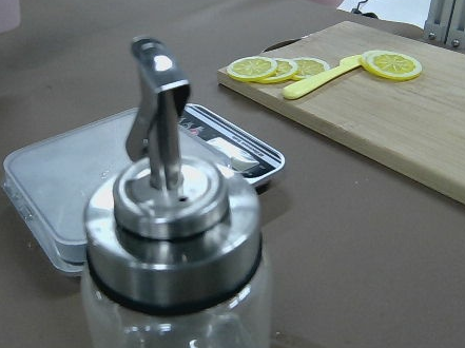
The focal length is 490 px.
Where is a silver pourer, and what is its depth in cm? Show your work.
Position in the image: (173, 224)
Opposite edges: (172, 57), (172, 312)
Apparent span = 312 - 57 = 255 px
Real span: about 6.8 cm
Depth = focal length * real span / apparent span = 490 * 6.8 / 255 = 13.1 cm
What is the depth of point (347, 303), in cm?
30.8
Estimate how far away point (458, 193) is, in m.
0.378
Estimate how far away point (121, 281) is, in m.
0.131
